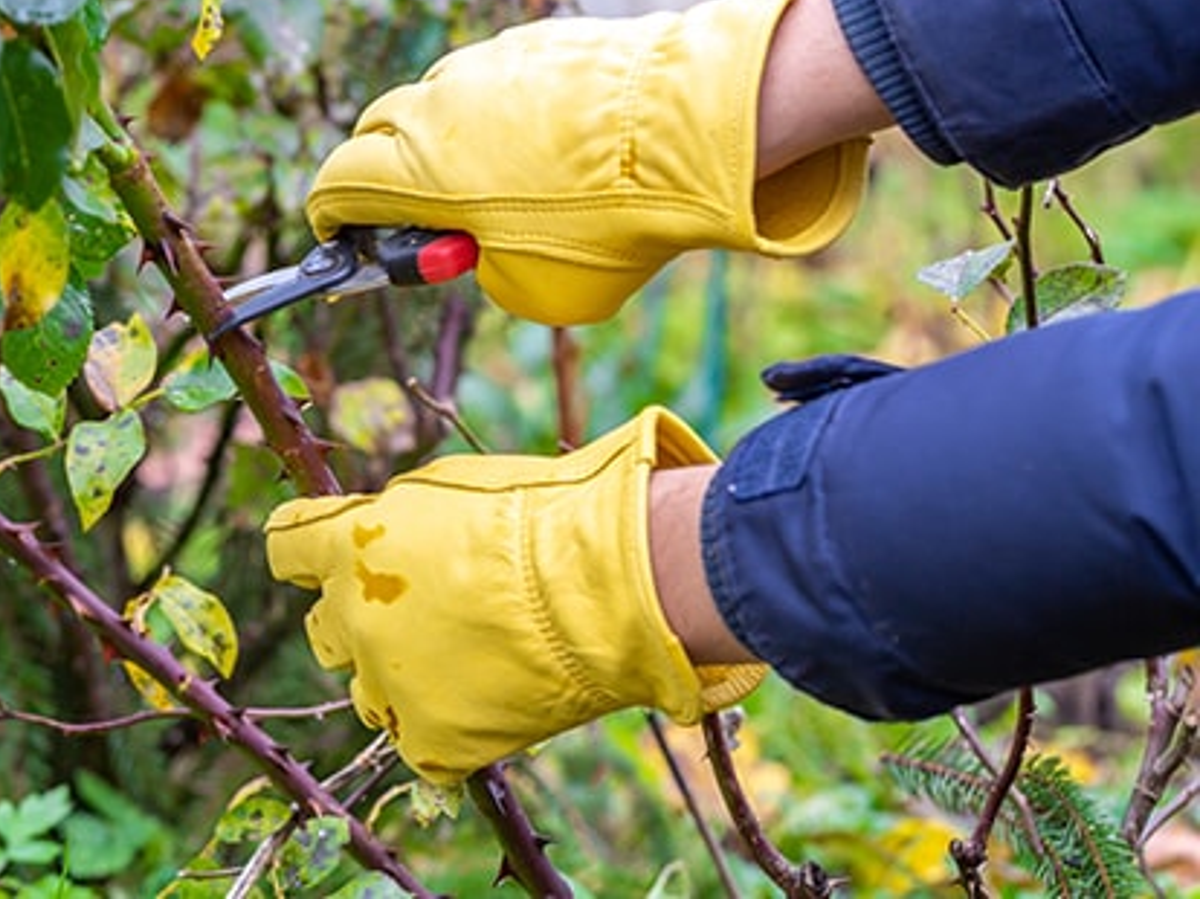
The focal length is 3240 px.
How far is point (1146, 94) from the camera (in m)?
1.083
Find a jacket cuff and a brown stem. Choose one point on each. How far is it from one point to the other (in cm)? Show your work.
Jacket cuff: at (882, 53), depth: about 110.4 cm
Brown stem: at (998, 790), depth: about 120.6 cm
Gap in the image plane: about 27.4 cm
Depth gap = 120.6 - 110.4 = 10.2 cm
Distance = sqrt(gap in the image plane^2 + depth gap^2) = sqrt(27.4^2 + 10.2^2) = 29.2 cm
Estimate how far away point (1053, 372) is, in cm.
103.0
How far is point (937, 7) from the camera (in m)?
1.087
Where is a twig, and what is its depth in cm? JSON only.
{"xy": [291, 448], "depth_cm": 117.6}
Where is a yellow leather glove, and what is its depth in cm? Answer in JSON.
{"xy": [592, 155], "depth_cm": 113.1}
